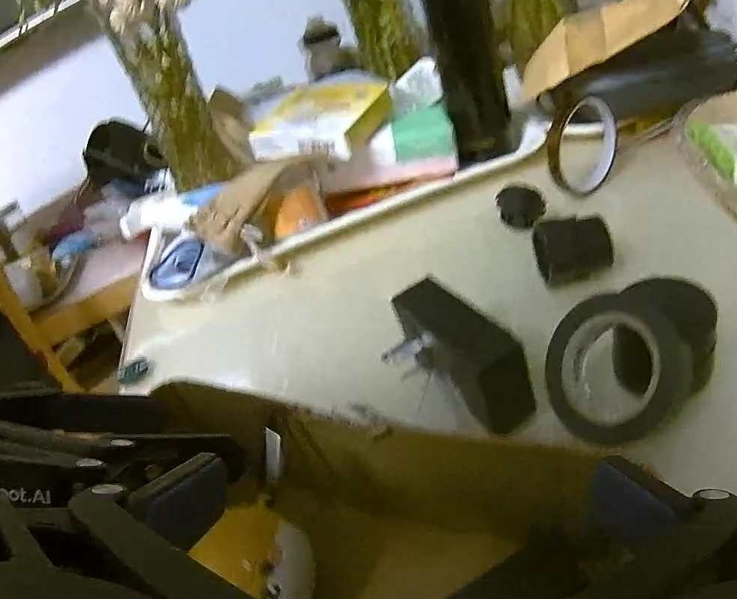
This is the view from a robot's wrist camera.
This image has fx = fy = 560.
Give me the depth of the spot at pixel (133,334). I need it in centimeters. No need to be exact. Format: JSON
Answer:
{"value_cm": 50}
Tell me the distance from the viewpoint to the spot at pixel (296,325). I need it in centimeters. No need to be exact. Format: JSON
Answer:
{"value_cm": 42}
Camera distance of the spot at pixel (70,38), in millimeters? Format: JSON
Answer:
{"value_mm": 951}
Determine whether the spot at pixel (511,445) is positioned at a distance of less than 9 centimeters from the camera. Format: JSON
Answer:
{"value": false}
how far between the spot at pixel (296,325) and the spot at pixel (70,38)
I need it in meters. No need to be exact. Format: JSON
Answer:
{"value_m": 0.95}
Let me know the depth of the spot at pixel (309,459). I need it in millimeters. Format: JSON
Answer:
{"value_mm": 251}
